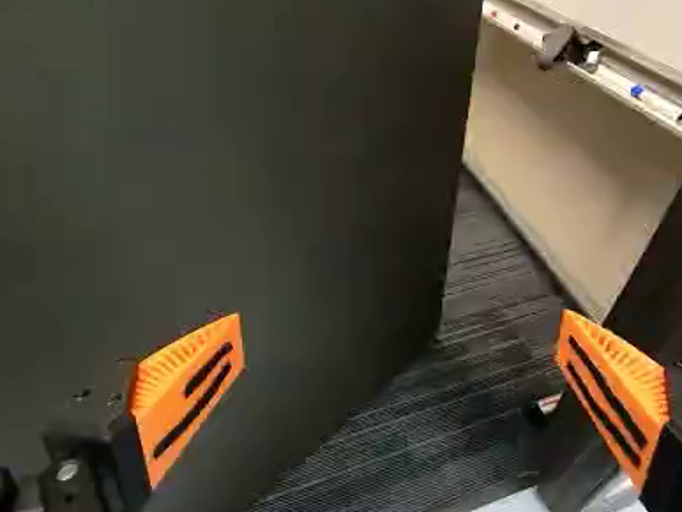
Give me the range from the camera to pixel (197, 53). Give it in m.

0.371 m from the camera.

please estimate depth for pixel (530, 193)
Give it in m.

Looks like 1.343 m.

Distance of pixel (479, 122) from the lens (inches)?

It's 64.0 in away.

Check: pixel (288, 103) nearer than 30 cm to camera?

no

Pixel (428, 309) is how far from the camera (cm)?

Pixel (428, 309) sits about 100.6 cm away.

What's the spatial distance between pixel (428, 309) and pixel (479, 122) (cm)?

Around 97.6 cm.

